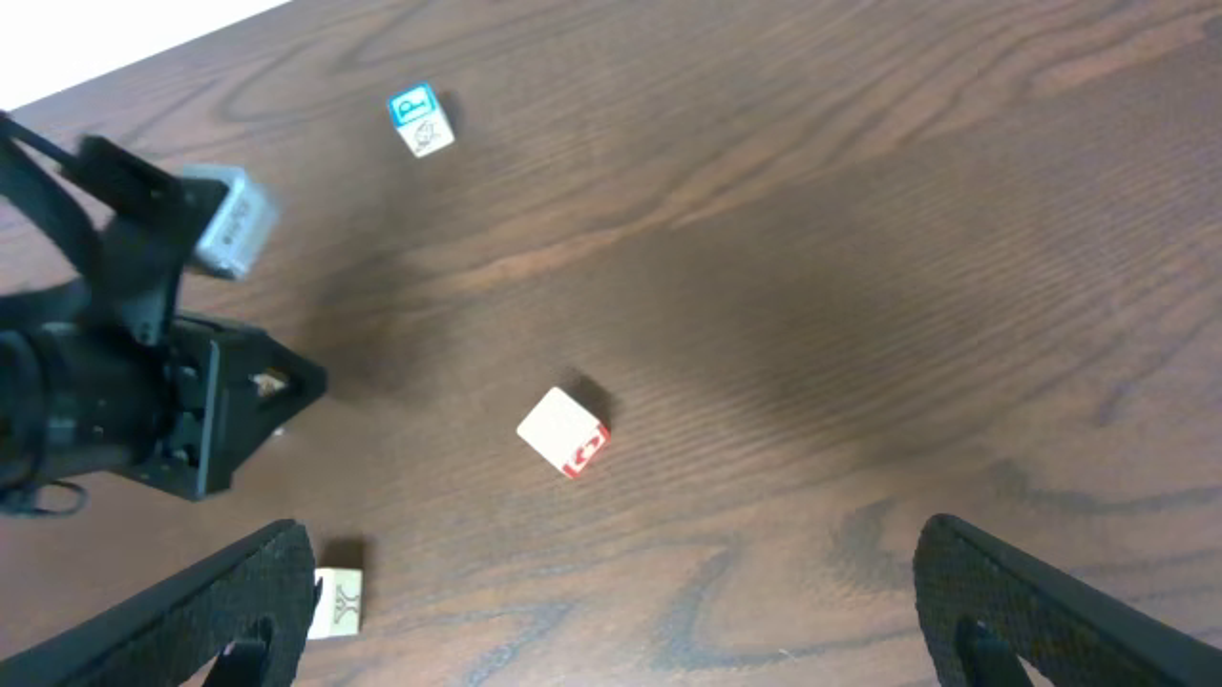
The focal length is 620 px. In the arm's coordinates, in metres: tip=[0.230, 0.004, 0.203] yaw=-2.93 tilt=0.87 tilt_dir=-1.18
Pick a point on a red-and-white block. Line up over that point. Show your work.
Red-and-white block: pixel (562, 430)
Going straight down, the gripper lands at: (699, 603)
Error right in the picture ≈ -0.059 m
Error up in the picture ≈ 0.076 m
Picture right, in the arm's axes = (cos(yaw), sin(yaw)) = (cos(-2.93), sin(-2.93)) = (-0.978, -0.210)
Picture up, in the arm's axes = (-sin(yaw), cos(yaw)) = (0.210, -0.978)
Move = error right × picture right + error up × picture up = -0.059 × (-0.978, -0.210) + 0.076 × (0.210, -0.978) = (0.074, -0.062) m
New position = tip + move = (0.230, 0.004) + (0.074, -0.062) = (0.304, -0.058) m
Length of the move = √(0.074² + (-0.062)²) = 0.097 m
Lined up before the move (within 0.02 m)? 0.097 ≥ 0.02, so no
